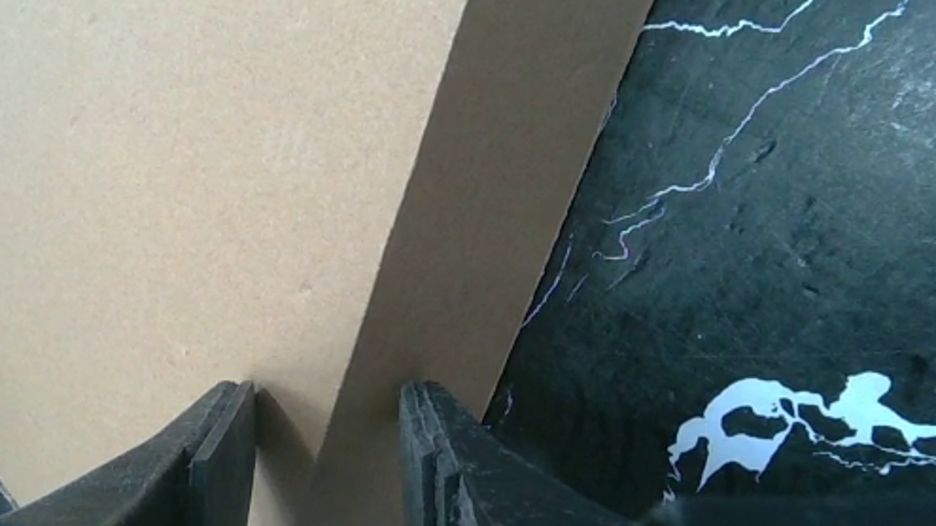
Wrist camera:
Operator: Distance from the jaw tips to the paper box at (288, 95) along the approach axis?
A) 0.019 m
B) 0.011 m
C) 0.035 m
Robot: C
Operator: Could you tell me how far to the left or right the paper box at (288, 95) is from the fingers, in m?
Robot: 0.006 m left.
